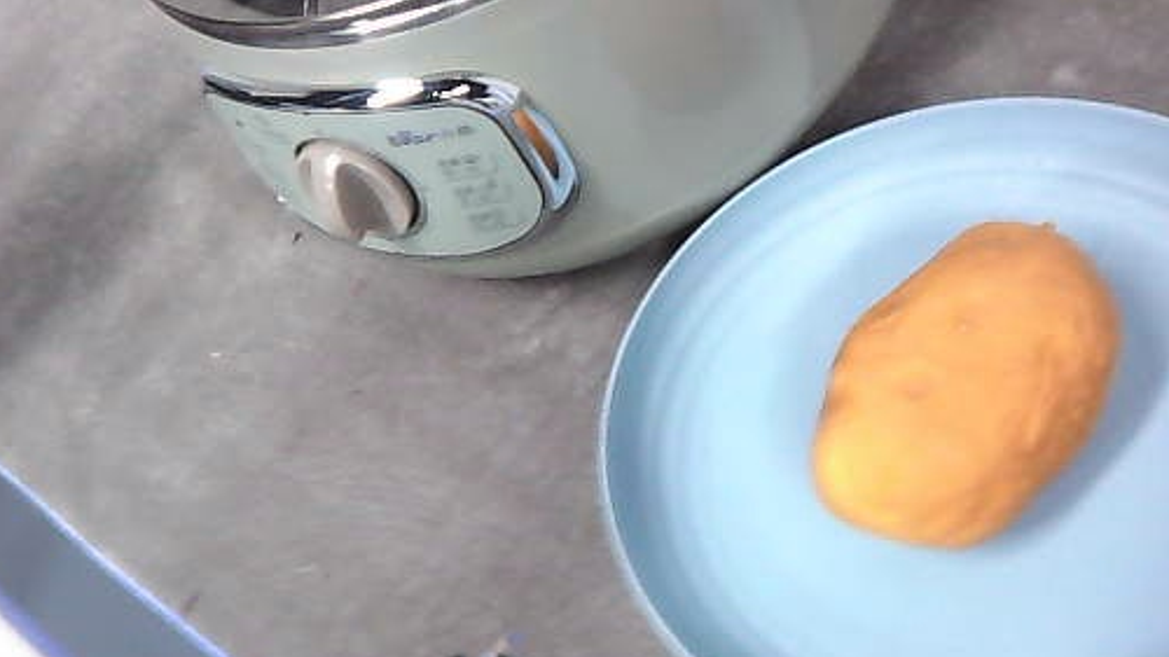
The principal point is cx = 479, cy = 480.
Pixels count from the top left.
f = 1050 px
Using the camera axes x right, y down, z forward, what are the x, y, z coordinates of the potato in millimeters?

(118, -25, 255)

